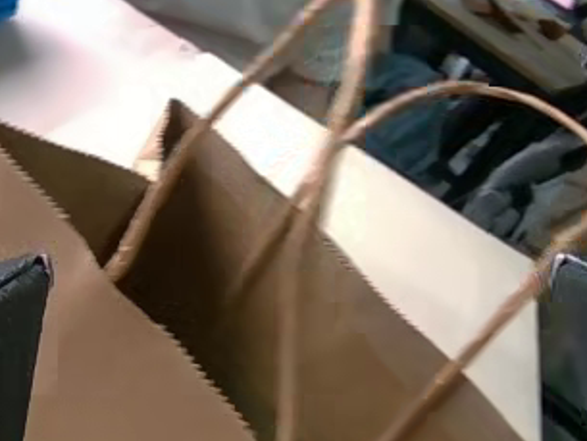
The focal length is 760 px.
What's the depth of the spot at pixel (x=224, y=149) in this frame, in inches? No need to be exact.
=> About 10 in
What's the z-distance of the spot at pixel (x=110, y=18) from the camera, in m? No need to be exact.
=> About 0.71 m
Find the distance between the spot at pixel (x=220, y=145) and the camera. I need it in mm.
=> About 256 mm
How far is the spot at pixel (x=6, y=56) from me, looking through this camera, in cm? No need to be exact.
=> About 54 cm
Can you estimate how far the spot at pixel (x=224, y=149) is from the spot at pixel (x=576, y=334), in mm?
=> About 171 mm
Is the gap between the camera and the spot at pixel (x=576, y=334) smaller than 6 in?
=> Yes
